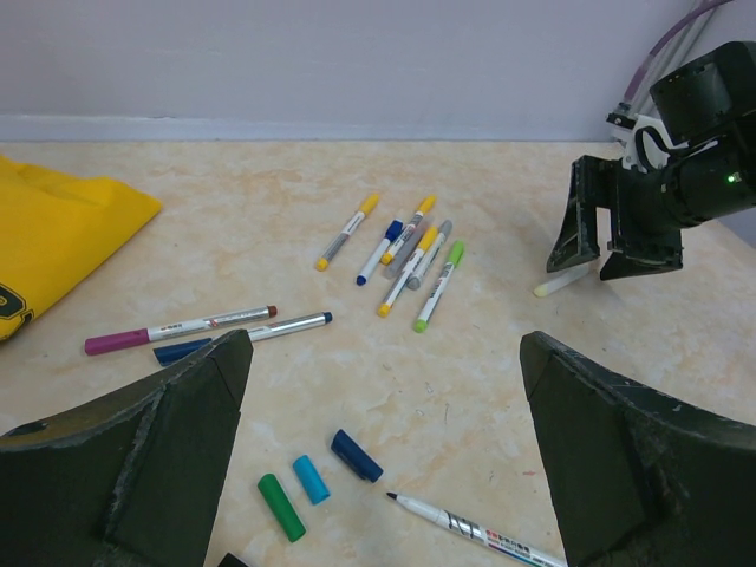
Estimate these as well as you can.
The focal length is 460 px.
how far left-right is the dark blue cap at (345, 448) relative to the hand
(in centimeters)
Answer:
Left 2.8 centimeters
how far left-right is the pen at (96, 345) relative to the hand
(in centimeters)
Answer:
Left 21.0 centimeters
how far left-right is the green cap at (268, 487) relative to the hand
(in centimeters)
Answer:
Left 7.2 centimeters
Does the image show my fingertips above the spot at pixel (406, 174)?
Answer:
No
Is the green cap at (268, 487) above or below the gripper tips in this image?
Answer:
Below
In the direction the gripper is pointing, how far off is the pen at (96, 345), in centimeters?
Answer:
Approximately 9.6 centimeters
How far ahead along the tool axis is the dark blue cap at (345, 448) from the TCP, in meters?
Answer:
Approximately 0.036 meters
